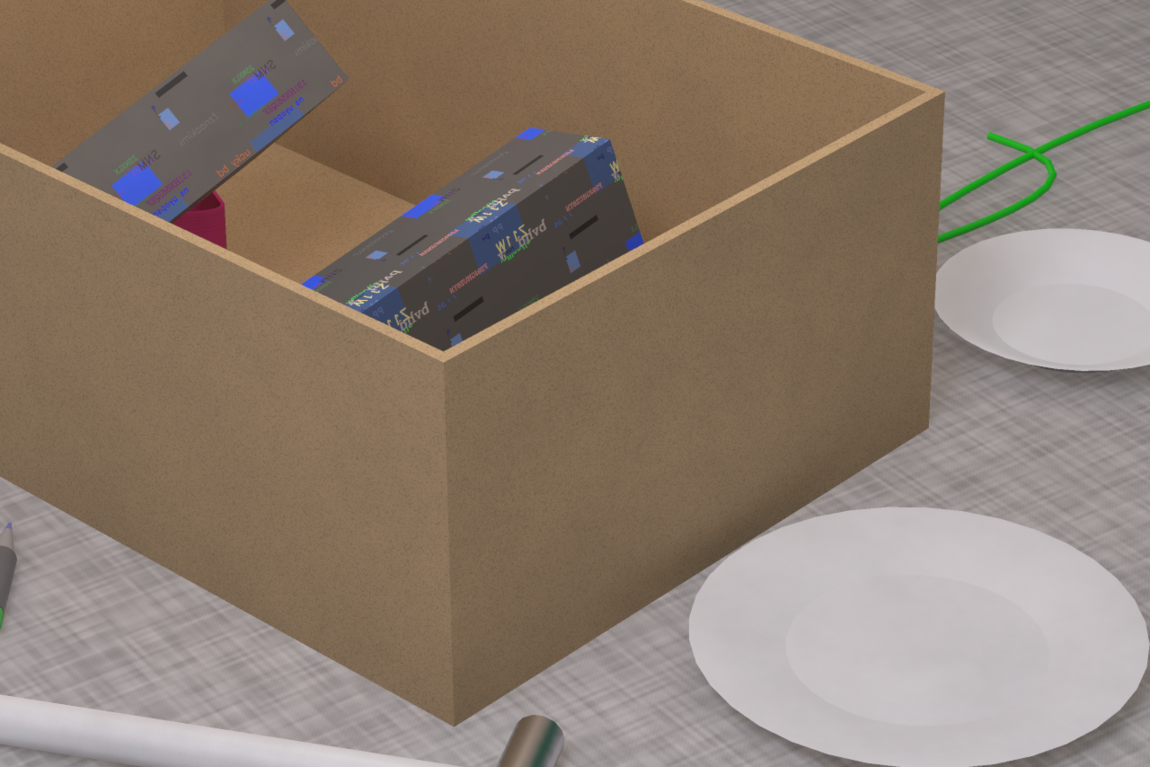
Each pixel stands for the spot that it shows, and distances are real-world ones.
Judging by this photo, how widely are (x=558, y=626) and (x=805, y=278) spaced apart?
0.780 feet

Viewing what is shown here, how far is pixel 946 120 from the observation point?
253.5 centimetres

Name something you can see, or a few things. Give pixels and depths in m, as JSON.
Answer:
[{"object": "plate", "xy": [1052, 298], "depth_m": 2.315}]

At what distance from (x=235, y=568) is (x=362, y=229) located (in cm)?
43.0

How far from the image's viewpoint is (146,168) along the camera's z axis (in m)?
2.084

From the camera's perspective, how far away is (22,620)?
2.027 meters

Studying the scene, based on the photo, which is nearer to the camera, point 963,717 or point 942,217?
point 963,717

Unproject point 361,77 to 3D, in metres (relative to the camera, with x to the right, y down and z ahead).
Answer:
(-0.138, -0.198, 2.416)

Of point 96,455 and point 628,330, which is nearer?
point 628,330

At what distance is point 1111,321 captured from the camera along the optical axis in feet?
7.516

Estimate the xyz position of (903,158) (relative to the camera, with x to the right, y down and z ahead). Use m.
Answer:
(0.182, -0.125, 2.071)

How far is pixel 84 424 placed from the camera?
2.071 m

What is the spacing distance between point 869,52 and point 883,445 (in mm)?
538

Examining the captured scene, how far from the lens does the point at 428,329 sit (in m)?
2.040

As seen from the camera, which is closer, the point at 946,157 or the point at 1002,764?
the point at 1002,764

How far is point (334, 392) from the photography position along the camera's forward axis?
1899 millimetres

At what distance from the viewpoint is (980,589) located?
6.690ft

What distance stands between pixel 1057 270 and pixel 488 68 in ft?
1.239
